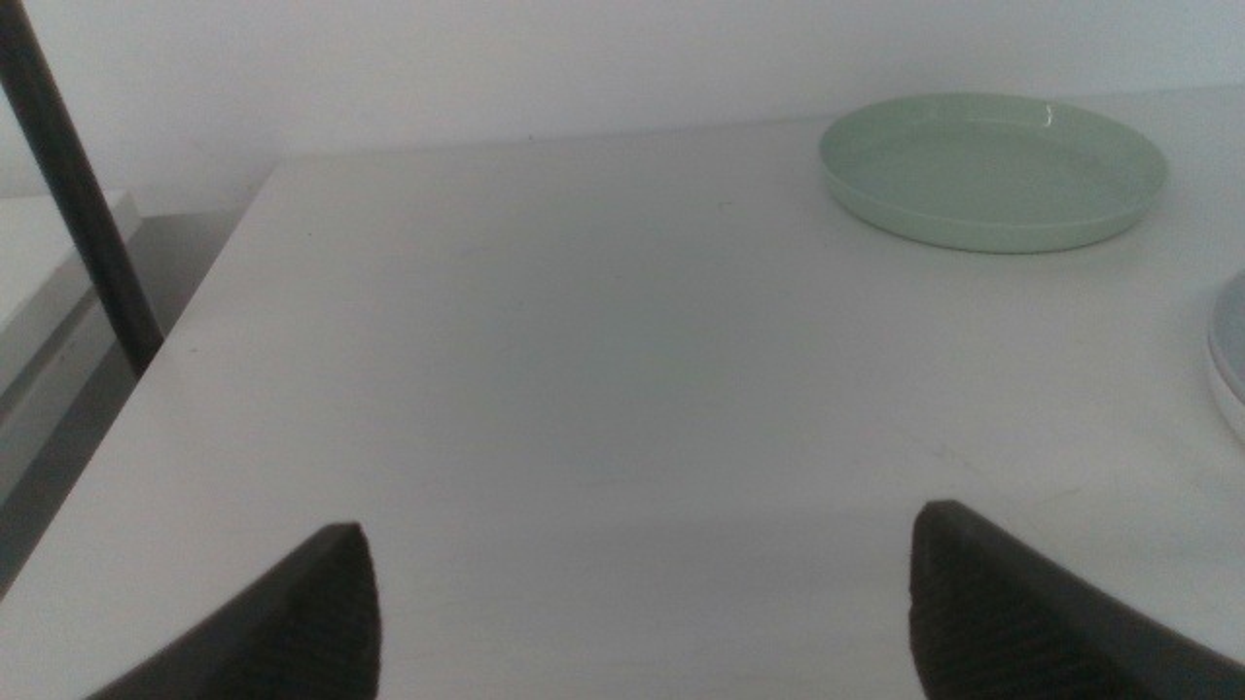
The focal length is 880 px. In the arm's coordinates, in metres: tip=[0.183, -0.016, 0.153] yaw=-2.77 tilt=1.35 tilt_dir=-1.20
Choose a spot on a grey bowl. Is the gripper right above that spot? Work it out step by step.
Grey bowl: at (1230, 350)
Going straight down, the gripper lands: below the picture
Gap right in the picture ~ 0.250 m
Gap up in the picture ~ 0.222 m
Picture right, in the arm's axes = (cos(yaw), sin(yaw)) = (cos(-2.77), sin(-2.77)) = (-0.932, -0.363)
Picture up, in the arm's axes = (-sin(yaw), cos(yaw)) = (0.363, -0.932)
Move = gap right * picture right + gap up * picture up = 0.250 * (-0.932, -0.363) + 0.222 * (0.363, -0.932) = (-0.152, -0.298) m
New position = tip + move = (0.183, -0.016) + (-0.152, -0.298) = (0.031, -0.314) m
Length of the move = sqrt((-0.152)**2 + (-0.298)**2) = 0.335 m
Lined up (within 0.02 m)? 0.335 >= 0.02, so no
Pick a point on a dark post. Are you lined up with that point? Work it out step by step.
Dark post: at (80, 185)
Going straight down, the gripper lands: below the picture
Gap right in the picture ~ -0.230 m
Gap up in the picture ~ 0.267 m
Picture right, in the arm's axes = (cos(yaw), sin(yaw)) = (cos(-2.77), sin(-2.77)) = (-0.932, -0.363)
Picture up, in the arm's axes = (-sin(yaw), cos(yaw)) = (0.363, -0.932)
Move = gap right * picture right + gap up * picture up = -0.230 * (-0.932, -0.363) + 0.267 * (0.363, -0.932) = (0.311, -0.165) m
New position = tip + move = (0.183, -0.016) + (0.311, -0.165) = (0.494, -0.181) m
Length of the move = sqrt(0.311**2 + (-0.165)**2) = 0.352 m
Lined up (within 0.02 m)? 0.352 >= 0.02, so no
